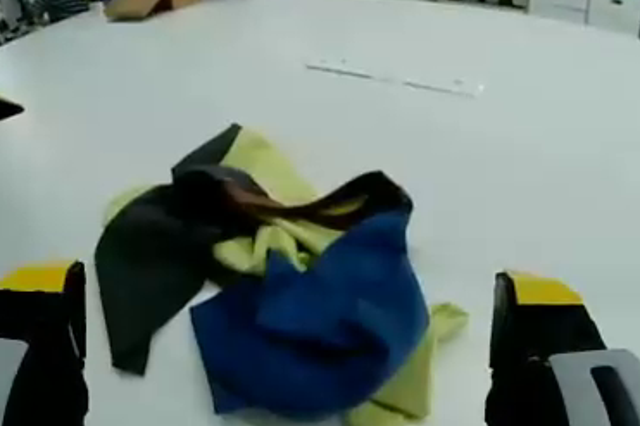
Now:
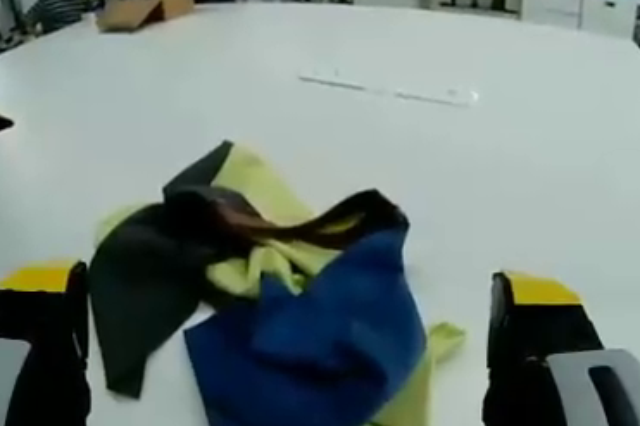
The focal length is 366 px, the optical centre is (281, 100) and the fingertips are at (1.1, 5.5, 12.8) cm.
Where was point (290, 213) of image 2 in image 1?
[296, 193]
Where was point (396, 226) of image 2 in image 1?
[400, 207]
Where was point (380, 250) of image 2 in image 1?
[384, 231]
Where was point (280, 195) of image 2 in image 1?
[286, 176]
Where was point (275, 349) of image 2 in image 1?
[280, 325]
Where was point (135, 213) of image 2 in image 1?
[144, 193]
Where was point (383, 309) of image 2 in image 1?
[387, 288]
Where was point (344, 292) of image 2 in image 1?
[348, 271]
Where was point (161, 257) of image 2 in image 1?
[168, 237]
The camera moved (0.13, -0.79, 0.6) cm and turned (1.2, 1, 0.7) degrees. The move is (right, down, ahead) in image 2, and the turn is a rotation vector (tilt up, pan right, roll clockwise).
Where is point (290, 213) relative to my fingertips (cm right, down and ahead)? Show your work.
In image 1: (296, 193)
Lens distortion: too large to triangulate
Depth ≈ 30.9 cm
Right of the camera ≈ 0.8 cm
Down from the camera ≈ 9.8 cm
From the fingertips = (right, down, depth) - fingertips = (0.8, 9.8, 30.9) - (1.1, 5.5, 12.8) = (-0.3, 4.3, 18.1) cm
Between the fingers? no
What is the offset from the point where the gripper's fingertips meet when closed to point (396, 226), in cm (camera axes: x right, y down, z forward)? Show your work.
In image 1: (400, 207)
Lens distortion: too large to triangulate
Depth ≈ 24.2 cm
Right of the camera ≈ 8.2 cm
Down from the camera ≈ 9.0 cm
From the fingertips = (right, down, depth) - fingertips = (8.2, 9.0, 24.2) - (1.1, 5.5, 12.8) = (7.1, 3.5, 11.4) cm
Between the fingers? no
